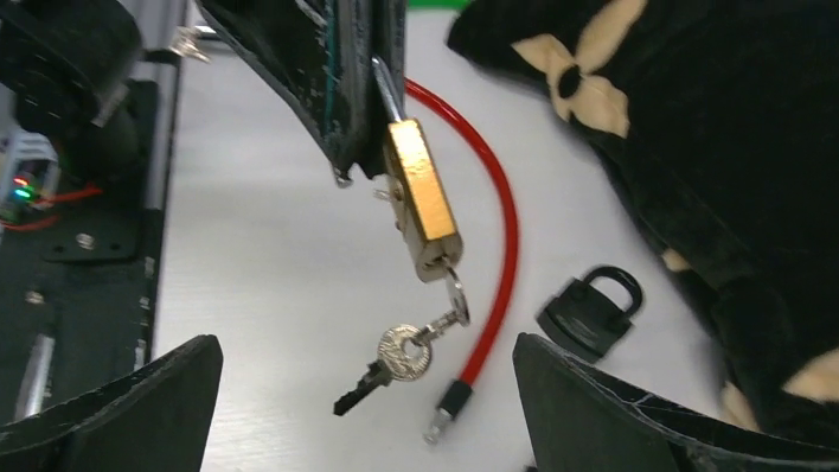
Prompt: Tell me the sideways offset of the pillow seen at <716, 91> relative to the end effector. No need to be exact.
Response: right: 25 cm

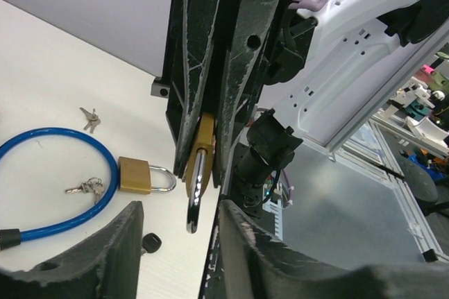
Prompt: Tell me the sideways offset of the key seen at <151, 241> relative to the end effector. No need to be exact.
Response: left: 5 cm

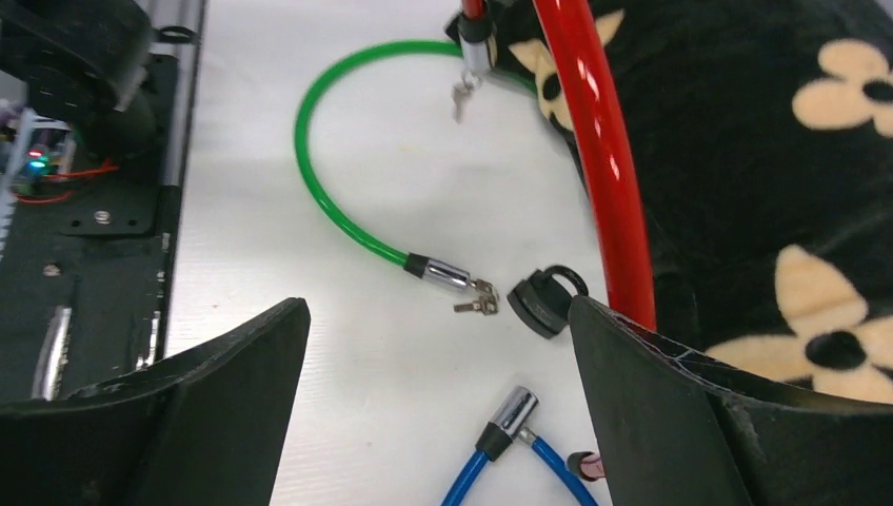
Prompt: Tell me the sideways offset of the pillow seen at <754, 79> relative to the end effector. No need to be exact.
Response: right: 24 cm

